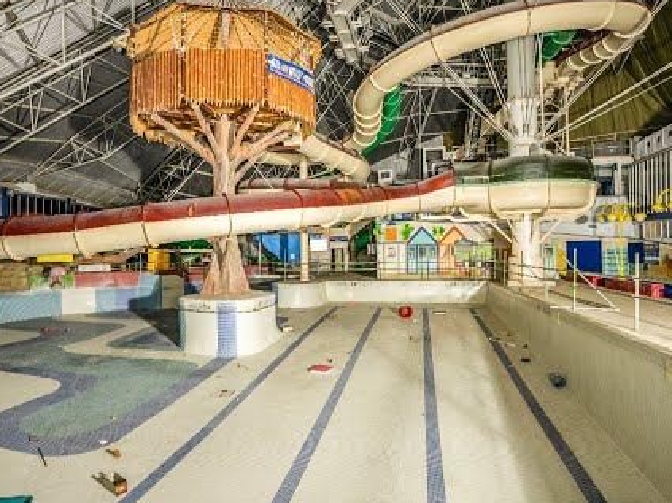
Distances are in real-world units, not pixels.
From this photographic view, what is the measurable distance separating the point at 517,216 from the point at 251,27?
973 cm

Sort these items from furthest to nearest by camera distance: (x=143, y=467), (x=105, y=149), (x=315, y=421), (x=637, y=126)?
(x=637, y=126) → (x=105, y=149) → (x=315, y=421) → (x=143, y=467)

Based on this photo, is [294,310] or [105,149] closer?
[294,310]

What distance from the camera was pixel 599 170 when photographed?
2665 cm

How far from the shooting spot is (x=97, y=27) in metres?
12.9

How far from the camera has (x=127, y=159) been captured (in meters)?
22.9

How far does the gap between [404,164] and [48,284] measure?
25.7 meters

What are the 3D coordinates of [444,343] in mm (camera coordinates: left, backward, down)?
(-2717, -10872, 2311)

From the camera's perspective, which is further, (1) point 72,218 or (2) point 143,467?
(1) point 72,218

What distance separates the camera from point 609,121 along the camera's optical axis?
84.9 feet

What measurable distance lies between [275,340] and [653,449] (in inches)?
316

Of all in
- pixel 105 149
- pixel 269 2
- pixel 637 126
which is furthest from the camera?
pixel 637 126

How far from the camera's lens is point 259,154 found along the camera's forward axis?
11269 mm

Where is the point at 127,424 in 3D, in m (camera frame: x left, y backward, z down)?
(3.08, -6.12, 2.53)

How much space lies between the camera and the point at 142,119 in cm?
995

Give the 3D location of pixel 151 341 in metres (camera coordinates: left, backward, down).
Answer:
(4.96, -11.03, 2.40)

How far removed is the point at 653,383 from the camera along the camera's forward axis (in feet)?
16.0

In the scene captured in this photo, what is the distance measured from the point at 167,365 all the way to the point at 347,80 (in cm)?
2003

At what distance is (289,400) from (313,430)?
1.22 meters

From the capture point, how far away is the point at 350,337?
38.1ft

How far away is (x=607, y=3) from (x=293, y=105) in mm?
8714

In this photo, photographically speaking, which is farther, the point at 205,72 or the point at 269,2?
the point at 269,2

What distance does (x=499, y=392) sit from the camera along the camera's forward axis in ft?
24.3
